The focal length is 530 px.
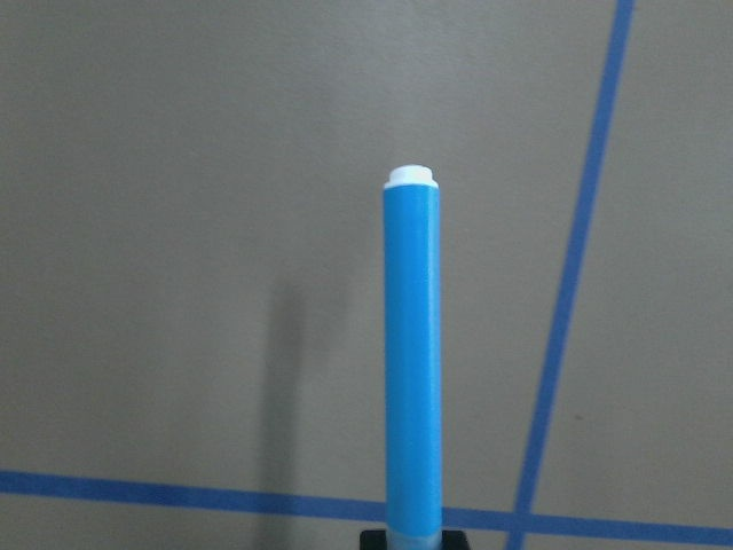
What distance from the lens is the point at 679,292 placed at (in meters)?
0.32

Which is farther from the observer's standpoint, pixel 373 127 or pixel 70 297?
pixel 373 127

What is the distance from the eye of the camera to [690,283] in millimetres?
316

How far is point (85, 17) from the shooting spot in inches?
9.20

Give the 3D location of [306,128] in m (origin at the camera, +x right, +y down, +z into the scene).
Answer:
(-0.030, -0.071, 0.260)

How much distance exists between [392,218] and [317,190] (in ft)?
0.40

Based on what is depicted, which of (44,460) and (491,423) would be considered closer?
(44,460)

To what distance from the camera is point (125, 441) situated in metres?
0.25

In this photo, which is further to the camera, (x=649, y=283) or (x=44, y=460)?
(x=649, y=283)

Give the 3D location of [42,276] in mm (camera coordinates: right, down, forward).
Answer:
(-146, 2, 238)

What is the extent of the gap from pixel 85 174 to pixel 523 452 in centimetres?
26.6

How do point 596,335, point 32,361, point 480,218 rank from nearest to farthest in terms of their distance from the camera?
point 32,361, point 480,218, point 596,335

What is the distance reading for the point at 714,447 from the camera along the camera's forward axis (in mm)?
329

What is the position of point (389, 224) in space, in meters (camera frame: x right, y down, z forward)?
(0.007, -0.014, 0.150)

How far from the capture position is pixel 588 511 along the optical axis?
30.7 cm

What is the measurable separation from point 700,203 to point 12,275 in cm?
36.8

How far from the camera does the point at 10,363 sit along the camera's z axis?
237mm

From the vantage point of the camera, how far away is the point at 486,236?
285mm

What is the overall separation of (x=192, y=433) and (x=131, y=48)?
0.18m

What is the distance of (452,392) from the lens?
0.28 meters

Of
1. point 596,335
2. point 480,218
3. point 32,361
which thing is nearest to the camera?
point 32,361

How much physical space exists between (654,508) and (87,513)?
0.31m

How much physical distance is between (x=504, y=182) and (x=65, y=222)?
0.22 metres
